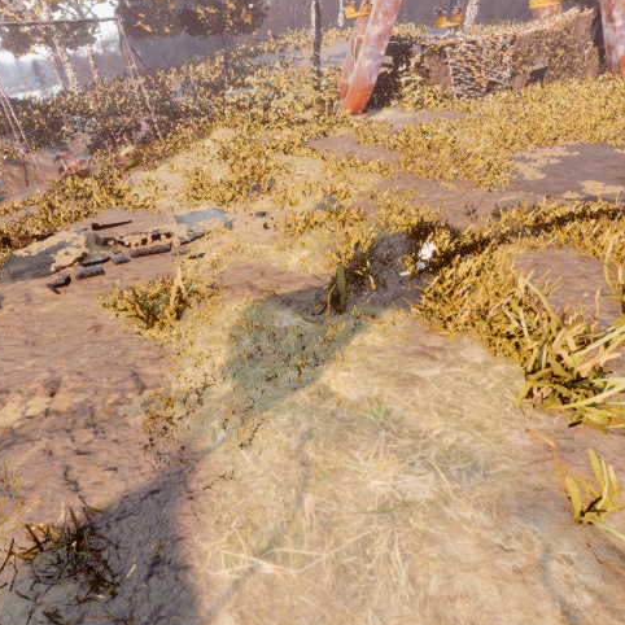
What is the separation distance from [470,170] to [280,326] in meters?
10.7

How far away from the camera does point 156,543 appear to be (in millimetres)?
3862

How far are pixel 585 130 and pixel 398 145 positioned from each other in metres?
7.65

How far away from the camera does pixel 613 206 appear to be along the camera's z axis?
9.85 m

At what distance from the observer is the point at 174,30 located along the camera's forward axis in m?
47.6

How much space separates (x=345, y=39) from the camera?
209ft

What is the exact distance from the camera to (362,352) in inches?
246

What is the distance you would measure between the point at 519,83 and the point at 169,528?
30889 mm

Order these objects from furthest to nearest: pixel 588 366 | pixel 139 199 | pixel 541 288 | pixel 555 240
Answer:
1. pixel 139 199
2. pixel 555 240
3. pixel 541 288
4. pixel 588 366

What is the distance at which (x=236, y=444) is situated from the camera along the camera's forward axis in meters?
4.81

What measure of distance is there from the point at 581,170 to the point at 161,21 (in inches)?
1926

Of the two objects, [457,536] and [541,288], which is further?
[541,288]

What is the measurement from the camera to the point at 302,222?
10175mm

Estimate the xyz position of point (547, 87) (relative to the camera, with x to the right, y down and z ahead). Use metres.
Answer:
(13.42, -13.02, 25.14)

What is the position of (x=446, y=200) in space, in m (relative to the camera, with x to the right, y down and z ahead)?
(3.54, -3.03, 11.49)

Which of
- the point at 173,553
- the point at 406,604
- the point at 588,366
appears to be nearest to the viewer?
the point at 406,604

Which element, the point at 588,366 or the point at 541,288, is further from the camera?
the point at 541,288

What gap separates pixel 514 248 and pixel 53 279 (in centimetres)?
1018

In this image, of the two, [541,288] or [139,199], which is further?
[139,199]

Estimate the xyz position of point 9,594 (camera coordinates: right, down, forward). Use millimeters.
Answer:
(-2732, 2537, 3533)

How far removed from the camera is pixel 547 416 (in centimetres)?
512

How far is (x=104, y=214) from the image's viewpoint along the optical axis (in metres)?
13.5

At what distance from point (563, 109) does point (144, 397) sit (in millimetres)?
23141
